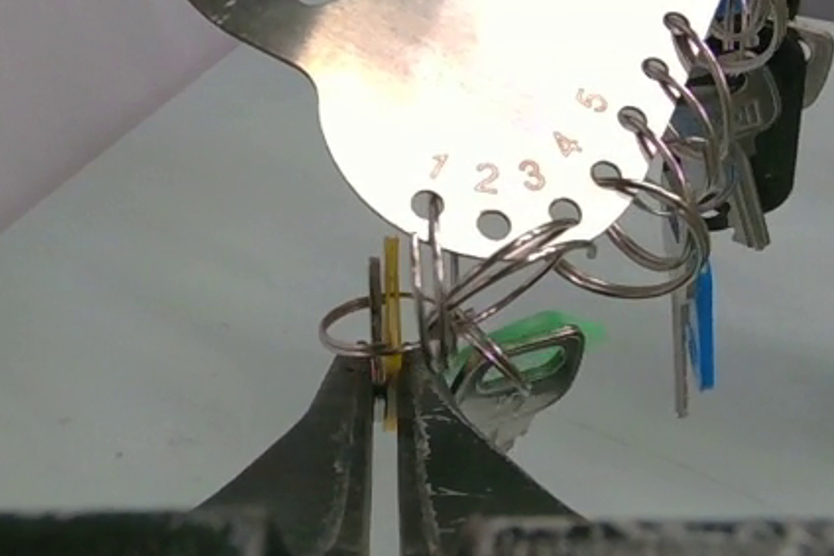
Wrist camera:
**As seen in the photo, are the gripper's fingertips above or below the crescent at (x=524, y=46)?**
below

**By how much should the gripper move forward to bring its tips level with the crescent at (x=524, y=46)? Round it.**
3 cm

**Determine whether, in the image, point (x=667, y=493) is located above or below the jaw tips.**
below

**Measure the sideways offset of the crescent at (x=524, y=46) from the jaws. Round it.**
right by 2 cm

